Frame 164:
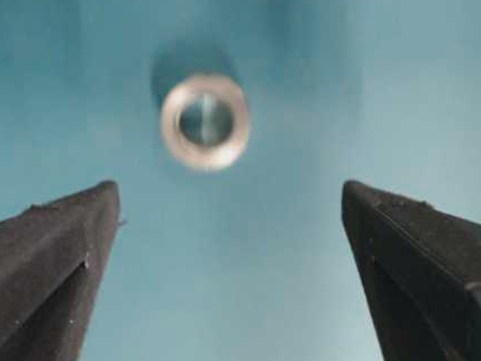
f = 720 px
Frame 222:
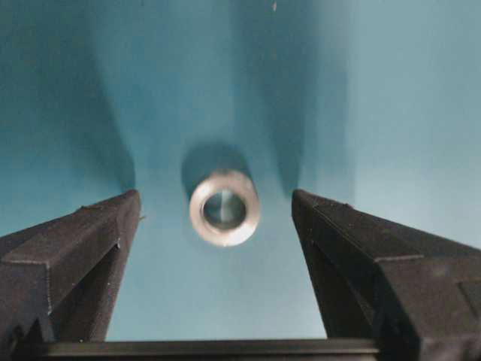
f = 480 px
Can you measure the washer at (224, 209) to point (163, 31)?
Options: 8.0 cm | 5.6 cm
5.6 cm

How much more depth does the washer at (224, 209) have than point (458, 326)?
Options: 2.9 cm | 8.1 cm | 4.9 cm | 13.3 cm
8.1 cm

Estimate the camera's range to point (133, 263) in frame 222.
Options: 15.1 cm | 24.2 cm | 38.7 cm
15.1 cm

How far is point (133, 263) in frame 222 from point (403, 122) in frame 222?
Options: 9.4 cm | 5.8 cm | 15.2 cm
9.4 cm

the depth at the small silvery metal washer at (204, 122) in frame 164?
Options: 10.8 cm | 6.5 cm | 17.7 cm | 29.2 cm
17.7 cm

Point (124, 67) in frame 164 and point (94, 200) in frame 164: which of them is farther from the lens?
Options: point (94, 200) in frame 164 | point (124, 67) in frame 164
point (124, 67) in frame 164

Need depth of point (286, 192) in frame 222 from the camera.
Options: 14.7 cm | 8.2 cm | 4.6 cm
14.7 cm

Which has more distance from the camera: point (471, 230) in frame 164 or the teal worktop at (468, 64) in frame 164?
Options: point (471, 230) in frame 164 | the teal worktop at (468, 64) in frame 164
the teal worktop at (468, 64) in frame 164

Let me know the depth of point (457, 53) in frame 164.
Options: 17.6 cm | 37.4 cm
17.6 cm

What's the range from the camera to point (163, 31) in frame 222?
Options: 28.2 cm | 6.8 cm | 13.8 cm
13.8 cm

